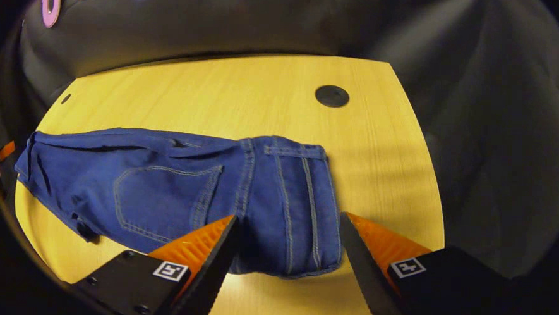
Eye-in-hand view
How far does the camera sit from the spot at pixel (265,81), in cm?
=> 32.8 centimeters
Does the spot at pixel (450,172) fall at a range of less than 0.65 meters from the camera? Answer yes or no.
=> Yes
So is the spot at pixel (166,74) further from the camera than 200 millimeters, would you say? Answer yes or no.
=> Yes
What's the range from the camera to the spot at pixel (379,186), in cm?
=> 21.8 centimeters
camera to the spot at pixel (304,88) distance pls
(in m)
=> 0.316 meters
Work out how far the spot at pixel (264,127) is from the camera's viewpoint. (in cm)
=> 27.5 centimeters
